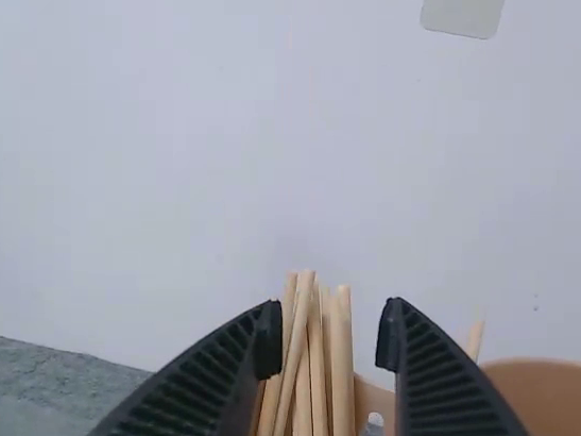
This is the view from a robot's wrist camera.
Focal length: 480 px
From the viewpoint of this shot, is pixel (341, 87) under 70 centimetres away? Yes
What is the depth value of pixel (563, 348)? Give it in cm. ~37 centimetres
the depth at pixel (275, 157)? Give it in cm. ~40 centimetres
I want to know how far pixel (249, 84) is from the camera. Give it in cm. ~40 centimetres
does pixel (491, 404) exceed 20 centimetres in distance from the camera No
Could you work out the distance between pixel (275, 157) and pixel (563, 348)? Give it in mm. ~280 millimetres
